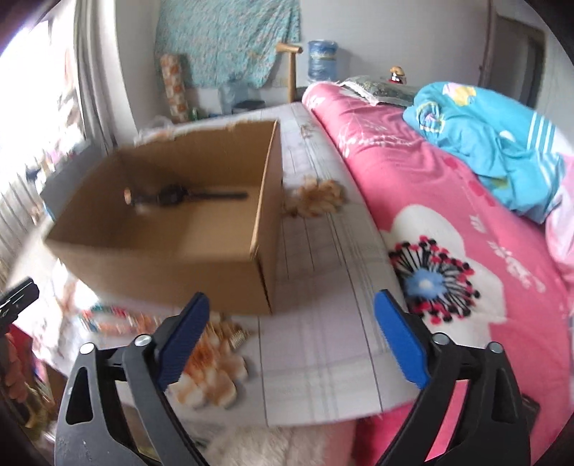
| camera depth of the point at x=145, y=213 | 11.9 inches |
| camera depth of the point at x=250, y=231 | 10.9 inches |
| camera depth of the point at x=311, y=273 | 9.5 inches |
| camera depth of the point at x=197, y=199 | 12.7 inches |
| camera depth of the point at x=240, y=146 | 11.2 inches |
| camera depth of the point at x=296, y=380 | 6.6 inches |
